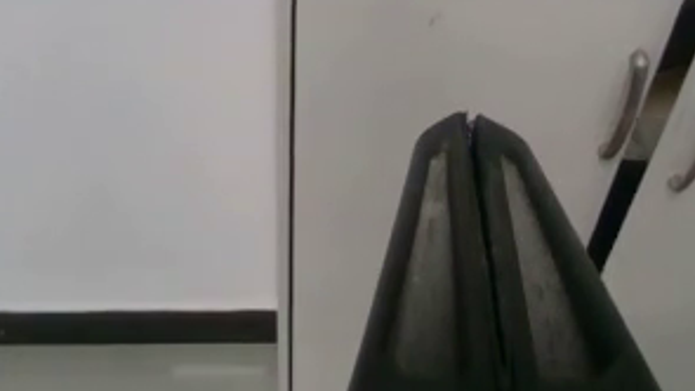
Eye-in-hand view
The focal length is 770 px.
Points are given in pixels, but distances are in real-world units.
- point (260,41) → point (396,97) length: 32 centimeters.
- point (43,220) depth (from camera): 91 centimeters.
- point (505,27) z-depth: 43 centimeters.
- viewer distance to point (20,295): 100 centimeters.
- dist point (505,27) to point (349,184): 15 centimeters.
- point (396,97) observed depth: 46 centimeters.
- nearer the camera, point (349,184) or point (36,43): Point (349,184).
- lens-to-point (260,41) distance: 75 centimeters.
